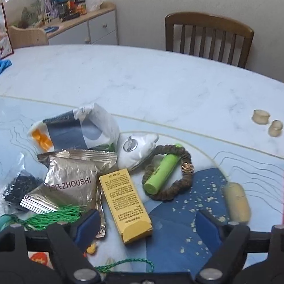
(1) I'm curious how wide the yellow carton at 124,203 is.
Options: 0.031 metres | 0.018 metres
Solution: 0.031 metres
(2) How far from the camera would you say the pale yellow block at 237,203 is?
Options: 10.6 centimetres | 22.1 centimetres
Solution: 22.1 centimetres
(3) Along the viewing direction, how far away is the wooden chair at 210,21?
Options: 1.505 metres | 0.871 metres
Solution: 0.871 metres
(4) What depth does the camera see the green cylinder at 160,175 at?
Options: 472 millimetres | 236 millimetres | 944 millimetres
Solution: 236 millimetres
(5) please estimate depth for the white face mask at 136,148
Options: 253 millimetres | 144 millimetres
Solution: 253 millimetres
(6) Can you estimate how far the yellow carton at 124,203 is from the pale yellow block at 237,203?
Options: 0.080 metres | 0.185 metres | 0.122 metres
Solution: 0.122 metres
